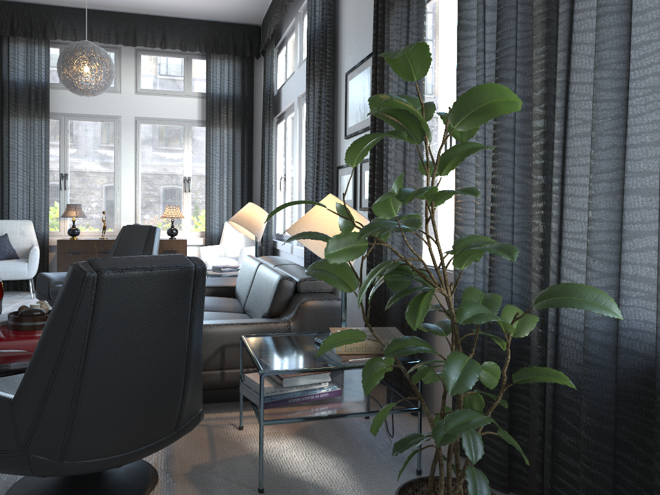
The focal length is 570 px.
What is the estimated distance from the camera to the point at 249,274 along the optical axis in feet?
12.3

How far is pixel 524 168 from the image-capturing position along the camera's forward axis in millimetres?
1883

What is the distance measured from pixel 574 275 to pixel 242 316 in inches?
83.2

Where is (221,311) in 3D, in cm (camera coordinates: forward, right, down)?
(353, -67, 54)

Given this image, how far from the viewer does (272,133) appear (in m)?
6.52

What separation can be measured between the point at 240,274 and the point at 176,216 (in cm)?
283

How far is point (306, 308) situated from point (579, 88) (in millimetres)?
1558

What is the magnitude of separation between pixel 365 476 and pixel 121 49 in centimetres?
631

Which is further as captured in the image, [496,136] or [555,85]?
[496,136]

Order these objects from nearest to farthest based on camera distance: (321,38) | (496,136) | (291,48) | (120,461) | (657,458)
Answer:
(657,458) < (120,461) < (496,136) < (321,38) < (291,48)

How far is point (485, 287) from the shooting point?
207cm

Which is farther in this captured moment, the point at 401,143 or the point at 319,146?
the point at 319,146

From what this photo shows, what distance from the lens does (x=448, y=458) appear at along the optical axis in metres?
1.44

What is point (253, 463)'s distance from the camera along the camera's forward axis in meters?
2.14

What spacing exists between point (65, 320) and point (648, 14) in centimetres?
165

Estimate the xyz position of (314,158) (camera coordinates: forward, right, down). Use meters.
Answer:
(4.45, -0.12, -0.52)

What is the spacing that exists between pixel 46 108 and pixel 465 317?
259 inches

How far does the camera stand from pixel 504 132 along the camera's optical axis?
1.91m

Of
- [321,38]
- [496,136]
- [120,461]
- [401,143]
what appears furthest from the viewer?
[321,38]

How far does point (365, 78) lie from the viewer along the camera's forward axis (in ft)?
11.9

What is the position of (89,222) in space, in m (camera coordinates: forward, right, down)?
(6.88, -2.90, -0.02)

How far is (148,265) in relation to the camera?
1537 mm
